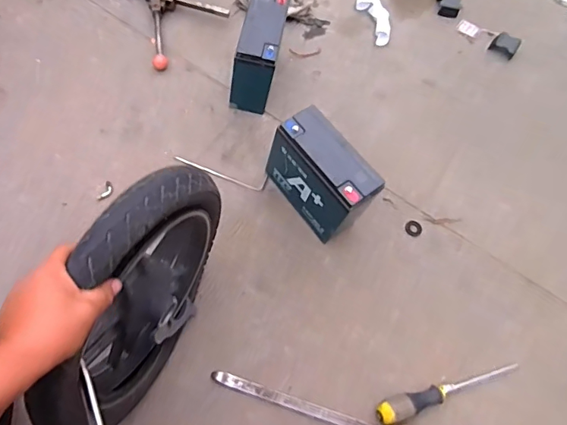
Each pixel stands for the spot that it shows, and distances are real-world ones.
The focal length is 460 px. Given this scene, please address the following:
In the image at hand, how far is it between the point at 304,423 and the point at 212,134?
0.522m

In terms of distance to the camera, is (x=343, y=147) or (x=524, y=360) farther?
(x=524, y=360)

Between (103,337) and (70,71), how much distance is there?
0.617 m

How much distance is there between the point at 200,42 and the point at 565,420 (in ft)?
3.117

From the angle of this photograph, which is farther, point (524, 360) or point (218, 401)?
point (524, 360)

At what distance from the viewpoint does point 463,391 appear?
2.651 ft

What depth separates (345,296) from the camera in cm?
83.6

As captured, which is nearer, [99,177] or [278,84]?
[99,177]

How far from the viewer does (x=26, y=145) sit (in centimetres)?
82.1

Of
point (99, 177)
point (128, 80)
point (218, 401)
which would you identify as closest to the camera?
point (218, 401)

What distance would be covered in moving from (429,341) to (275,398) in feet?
0.895

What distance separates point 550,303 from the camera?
90.7 cm

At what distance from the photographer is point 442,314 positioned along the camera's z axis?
856 mm

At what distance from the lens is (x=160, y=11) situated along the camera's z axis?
97.5 centimetres

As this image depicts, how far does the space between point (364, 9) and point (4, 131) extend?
0.857 m

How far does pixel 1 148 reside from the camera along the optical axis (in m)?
0.807

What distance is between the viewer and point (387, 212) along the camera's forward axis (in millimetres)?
908

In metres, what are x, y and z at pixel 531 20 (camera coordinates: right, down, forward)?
(0.606, -0.482, 1.186)

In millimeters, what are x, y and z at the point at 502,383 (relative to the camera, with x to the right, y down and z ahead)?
(335, 261, 826)

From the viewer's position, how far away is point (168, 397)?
0.715m

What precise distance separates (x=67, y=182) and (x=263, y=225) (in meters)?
0.370

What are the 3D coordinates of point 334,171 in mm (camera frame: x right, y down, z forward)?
(75, -67, 730)

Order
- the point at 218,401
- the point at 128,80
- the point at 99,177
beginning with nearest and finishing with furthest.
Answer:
the point at 218,401 < the point at 99,177 < the point at 128,80
